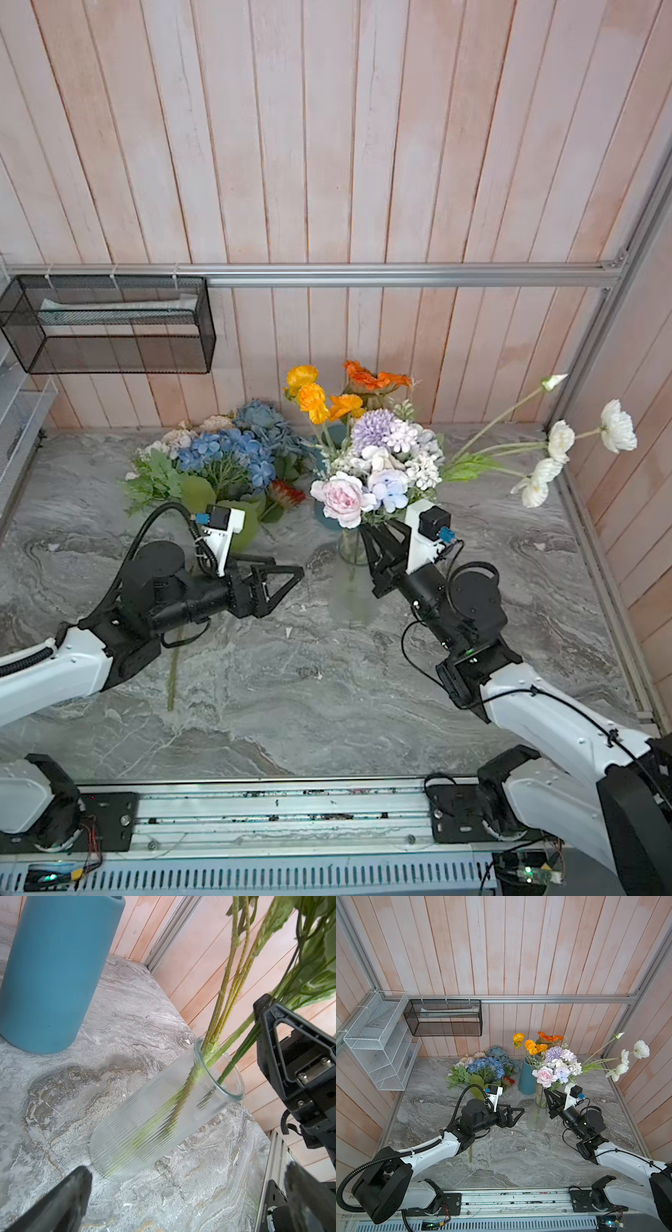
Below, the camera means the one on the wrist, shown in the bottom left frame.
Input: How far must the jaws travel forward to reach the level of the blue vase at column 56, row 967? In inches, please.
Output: 6.5
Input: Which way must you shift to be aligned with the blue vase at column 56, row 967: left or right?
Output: left
